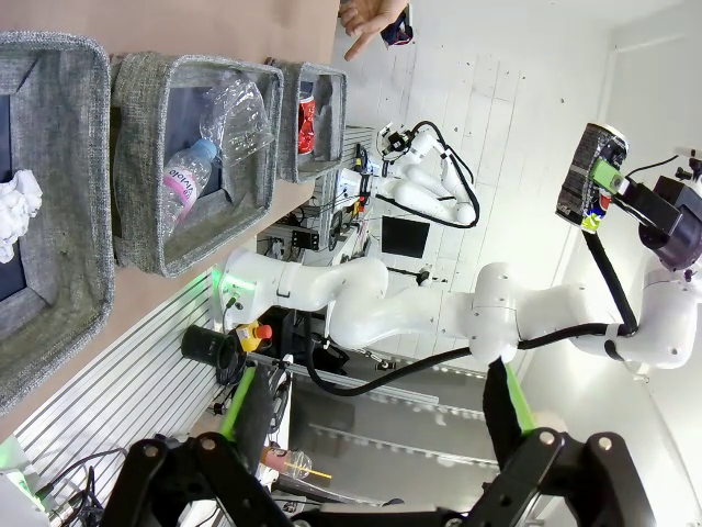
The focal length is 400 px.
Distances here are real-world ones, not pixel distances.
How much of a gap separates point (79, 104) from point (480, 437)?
152.24 inches

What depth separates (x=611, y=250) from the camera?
8.511 ft

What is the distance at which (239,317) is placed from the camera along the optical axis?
98.1 cm

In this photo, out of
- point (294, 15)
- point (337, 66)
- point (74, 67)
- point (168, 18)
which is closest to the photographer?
point (74, 67)

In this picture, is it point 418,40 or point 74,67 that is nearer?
point 74,67

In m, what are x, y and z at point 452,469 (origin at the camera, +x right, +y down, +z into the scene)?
(0.825, 1.693, 3.022)

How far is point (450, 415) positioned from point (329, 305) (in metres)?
3.228

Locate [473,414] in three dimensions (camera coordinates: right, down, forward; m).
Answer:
(1.184, 1.451, 3.697)

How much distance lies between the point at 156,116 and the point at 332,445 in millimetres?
3273

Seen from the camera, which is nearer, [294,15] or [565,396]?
[294,15]

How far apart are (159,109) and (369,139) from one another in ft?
7.859

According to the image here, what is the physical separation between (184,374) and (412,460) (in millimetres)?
2762

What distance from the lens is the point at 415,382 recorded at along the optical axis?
410.0 centimetres

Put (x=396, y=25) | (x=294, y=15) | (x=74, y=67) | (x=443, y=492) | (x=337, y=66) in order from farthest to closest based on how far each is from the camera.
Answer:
1. (x=337, y=66)
2. (x=443, y=492)
3. (x=396, y=25)
4. (x=294, y=15)
5. (x=74, y=67)

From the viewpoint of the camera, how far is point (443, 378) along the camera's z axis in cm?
422.7

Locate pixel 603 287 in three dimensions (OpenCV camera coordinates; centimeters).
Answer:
(187.4, 13.2, 259.9)

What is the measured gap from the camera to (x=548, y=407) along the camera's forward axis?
3072 mm

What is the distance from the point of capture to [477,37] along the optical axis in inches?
120.75

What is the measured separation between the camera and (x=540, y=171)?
3.344m

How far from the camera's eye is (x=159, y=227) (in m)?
0.334

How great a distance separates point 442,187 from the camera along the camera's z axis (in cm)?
199.5

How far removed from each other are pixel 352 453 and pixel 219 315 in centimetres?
257.4

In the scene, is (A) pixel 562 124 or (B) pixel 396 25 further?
(A) pixel 562 124
